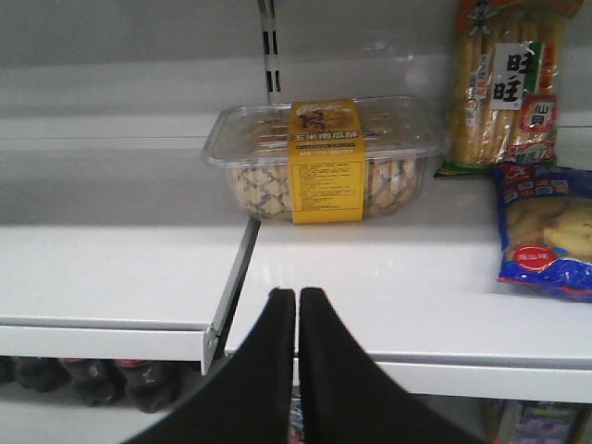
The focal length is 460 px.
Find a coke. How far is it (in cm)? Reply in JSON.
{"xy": [153, 384], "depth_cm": 61.2}
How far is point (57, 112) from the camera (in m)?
0.669
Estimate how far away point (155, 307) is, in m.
0.396
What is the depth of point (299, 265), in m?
0.426
